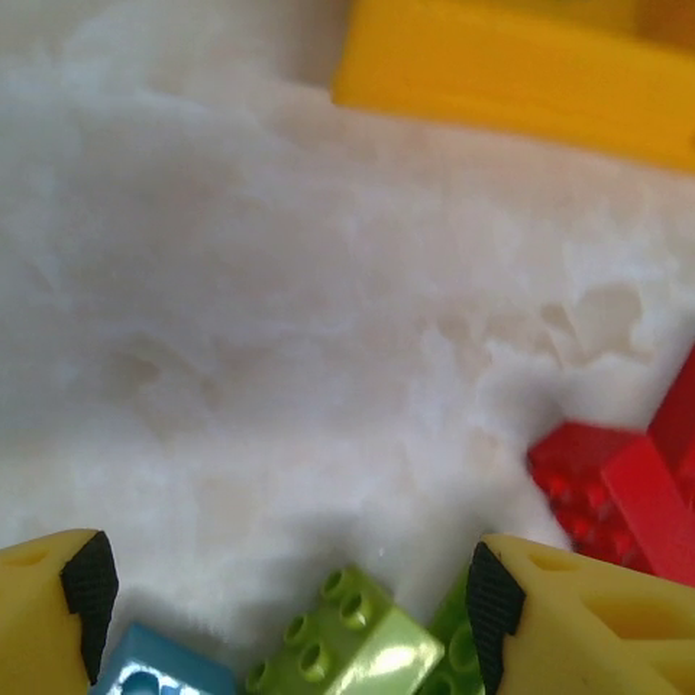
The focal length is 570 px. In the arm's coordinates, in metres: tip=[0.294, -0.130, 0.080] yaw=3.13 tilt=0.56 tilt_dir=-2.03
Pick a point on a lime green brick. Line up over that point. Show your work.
Lime green brick: at (358, 645)
Going straight down, the gripper lands at: (226, 483)
Gap right in the picture: about 0.028 m
Gap up in the picture: about -0.036 m
Picture right, in the arm's axes = (cos(yaw), sin(yaw)) = (cos(3.13), sin(3.13)) = (-1.000, 0.012)
Picture up, in the arm's axes = (-sin(yaw), cos(yaw)) = (-0.012, -1.000)
Move = gap right * picture right + gap up * picture up = 0.028 * (-1.000, 0.012) + (-0.036) * (-0.012, -1.000) = (-0.028, 0.036) m
New position = tip + move = (0.294, -0.130) + (-0.028, 0.036) = (0.266, -0.094) m
Distance to move = sqrt((-0.028)^2 + 0.036^2) = 0.046 m
Lined up before moving (within 0.02 m)? 0.046 >= 0.02, so no
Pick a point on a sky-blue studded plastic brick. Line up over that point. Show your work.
Sky-blue studded plastic brick: at (148, 665)
Going straight down, the gripper lands at: (226, 483)
Gap right in the picture: about -0.021 m
Gap up in the picture: about -0.044 m
Picture right, in the arm's axes = (cos(yaw), sin(yaw)) = (cos(3.13), sin(3.13)) = (-1.000, 0.012)
Picture up, in the arm's axes = (-sin(yaw), cos(yaw)) = (-0.012, -1.000)
Move = gap right * picture right + gap up * picture up = -0.021 * (-1.000, 0.012) + (-0.044) * (-0.012, -1.000) = (0.022, 0.044) m
New position = tip + move = (0.294, -0.130) + (0.022, 0.044) = (0.316, -0.086) m
Distance to move = sqrt(0.022^2 + 0.044^2) = 0.049 m
Lined up before moving (within 0.02 m)? 0.049 >= 0.02, so no
